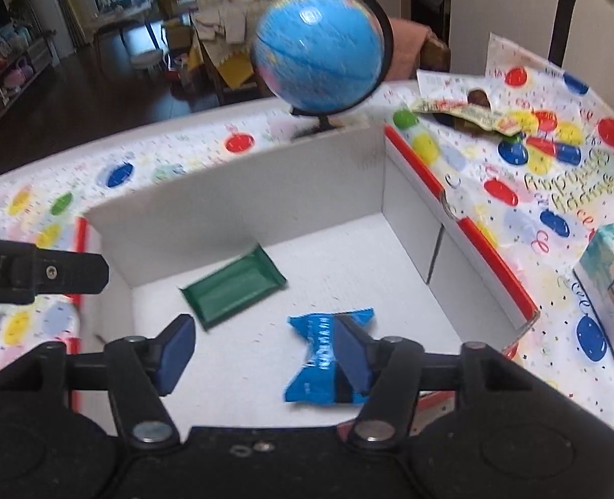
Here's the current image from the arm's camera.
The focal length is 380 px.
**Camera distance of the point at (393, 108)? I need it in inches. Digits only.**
19

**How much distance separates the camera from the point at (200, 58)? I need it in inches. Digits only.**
71

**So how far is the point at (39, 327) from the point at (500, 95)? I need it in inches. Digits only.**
27

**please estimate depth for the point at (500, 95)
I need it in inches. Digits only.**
20

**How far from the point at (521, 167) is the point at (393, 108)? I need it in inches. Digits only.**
8

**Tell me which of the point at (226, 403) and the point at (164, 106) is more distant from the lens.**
point at (164, 106)

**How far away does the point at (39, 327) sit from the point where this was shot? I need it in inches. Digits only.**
13

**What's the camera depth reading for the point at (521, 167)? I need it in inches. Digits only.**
16

